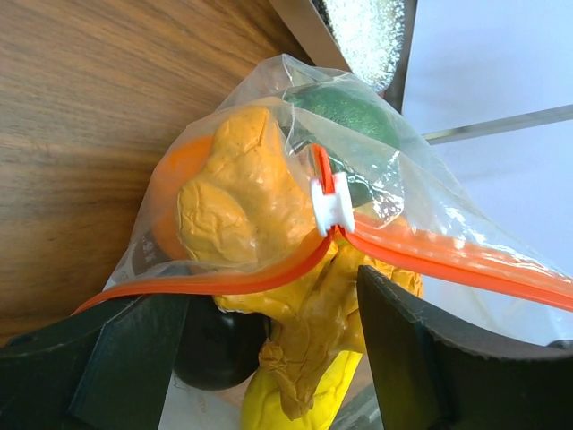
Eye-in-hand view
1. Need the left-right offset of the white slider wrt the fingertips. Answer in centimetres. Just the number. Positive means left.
-2.1
